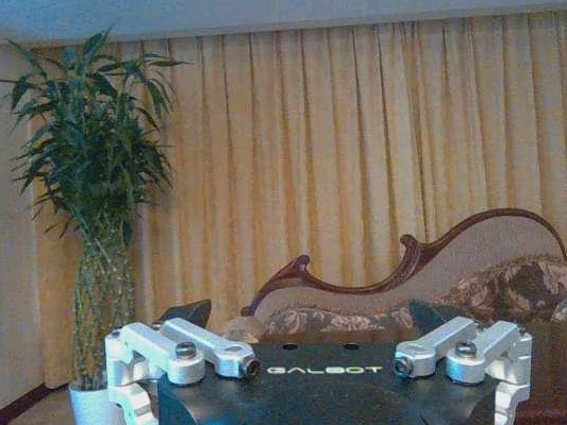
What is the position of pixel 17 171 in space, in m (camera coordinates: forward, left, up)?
(2.696, 1.704, 0.263)

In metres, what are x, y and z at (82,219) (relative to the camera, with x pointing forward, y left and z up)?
(2.091, 0.997, -0.034)

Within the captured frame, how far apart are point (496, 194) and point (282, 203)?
141.1cm

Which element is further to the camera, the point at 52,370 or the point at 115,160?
the point at 52,370

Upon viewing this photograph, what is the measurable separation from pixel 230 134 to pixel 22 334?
1854mm

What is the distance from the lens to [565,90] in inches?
107.00

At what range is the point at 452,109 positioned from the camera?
2771 millimetres

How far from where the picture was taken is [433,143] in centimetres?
275.7

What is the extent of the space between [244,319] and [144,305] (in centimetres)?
95.9

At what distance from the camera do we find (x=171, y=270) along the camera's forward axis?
280.7 cm

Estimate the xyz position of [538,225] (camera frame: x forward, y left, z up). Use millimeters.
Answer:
(2163, -1340, -70)

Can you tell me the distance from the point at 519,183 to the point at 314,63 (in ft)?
5.16

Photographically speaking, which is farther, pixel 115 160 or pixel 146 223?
pixel 146 223

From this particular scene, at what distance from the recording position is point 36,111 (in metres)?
2.05

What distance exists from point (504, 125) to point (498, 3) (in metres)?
0.75

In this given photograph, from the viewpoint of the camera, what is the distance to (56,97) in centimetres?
203.4

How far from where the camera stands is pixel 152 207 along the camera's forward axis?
282.5 centimetres

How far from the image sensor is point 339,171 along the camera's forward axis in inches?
108.81

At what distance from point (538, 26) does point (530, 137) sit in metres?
0.76

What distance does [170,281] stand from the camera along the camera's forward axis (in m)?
2.81

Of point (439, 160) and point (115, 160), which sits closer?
point (115, 160)
